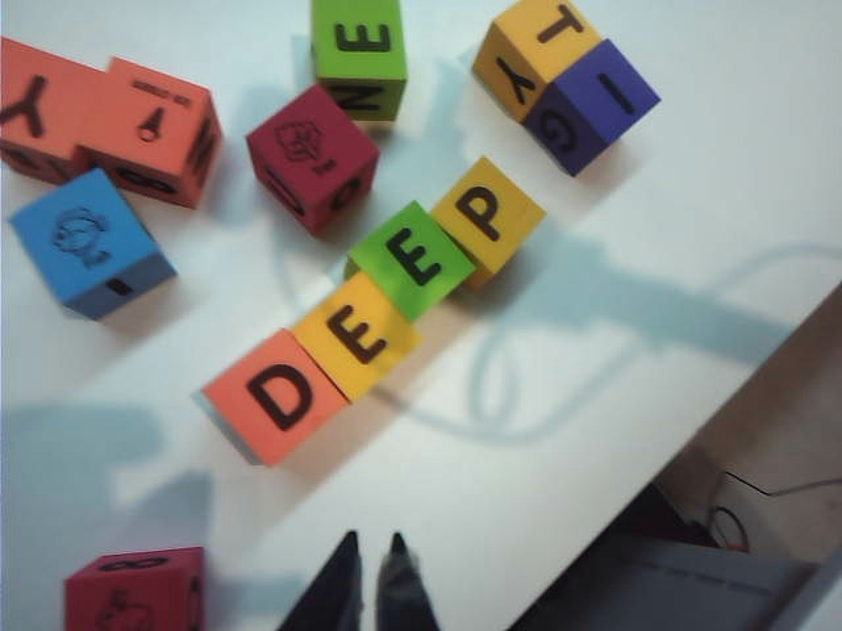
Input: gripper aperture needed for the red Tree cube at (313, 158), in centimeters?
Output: About 6.3 cm
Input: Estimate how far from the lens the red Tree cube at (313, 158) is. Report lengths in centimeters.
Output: About 31.9 cm
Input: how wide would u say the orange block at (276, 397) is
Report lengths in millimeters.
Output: About 49 mm
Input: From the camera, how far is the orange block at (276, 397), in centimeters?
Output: About 29.6 cm
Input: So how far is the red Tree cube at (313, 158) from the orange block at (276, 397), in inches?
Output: About 5.0 in
